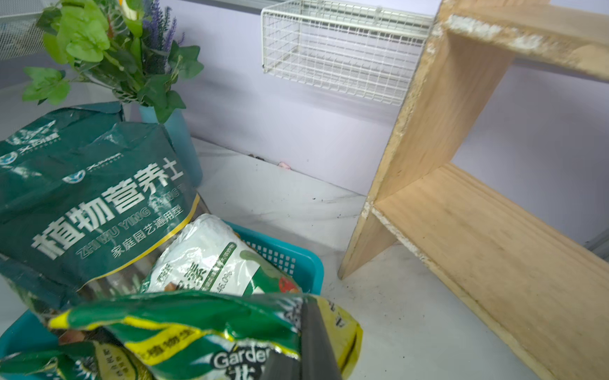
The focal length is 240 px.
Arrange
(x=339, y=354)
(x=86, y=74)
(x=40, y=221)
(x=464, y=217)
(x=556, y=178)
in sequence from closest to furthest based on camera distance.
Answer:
(x=339, y=354)
(x=40, y=221)
(x=464, y=217)
(x=86, y=74)
(x=556, y=178)

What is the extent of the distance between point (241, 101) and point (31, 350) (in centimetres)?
55.4

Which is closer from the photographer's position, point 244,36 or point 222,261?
point 222,261

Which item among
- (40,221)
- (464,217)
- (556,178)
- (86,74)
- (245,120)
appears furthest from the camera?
(245,120)

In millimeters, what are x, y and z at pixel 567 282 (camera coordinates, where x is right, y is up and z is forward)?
(300, -99, 281)

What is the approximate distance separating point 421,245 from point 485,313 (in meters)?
0.082

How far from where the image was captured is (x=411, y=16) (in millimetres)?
385

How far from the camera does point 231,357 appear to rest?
0.282 ft

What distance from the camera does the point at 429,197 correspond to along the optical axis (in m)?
0.353

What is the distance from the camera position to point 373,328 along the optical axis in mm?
434

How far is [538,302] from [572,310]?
34mm

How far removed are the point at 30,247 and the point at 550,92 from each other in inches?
28.83

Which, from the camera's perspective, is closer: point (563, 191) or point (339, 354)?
point (339, 354)

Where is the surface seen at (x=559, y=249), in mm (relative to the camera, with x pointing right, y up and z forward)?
(326, -71, 313)

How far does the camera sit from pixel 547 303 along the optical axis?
26.1cm

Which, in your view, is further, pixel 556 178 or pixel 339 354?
pixel 556 178

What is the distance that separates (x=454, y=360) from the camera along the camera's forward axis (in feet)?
1.355

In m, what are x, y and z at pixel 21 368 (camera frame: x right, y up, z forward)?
(-0.242, -0.143, 0.198)

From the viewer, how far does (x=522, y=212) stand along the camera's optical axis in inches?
13.93

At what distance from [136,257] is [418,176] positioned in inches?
15.97

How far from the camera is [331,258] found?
52.0 centimetres

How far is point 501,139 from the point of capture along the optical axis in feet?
1.526

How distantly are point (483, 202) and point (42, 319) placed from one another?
0.582 meters
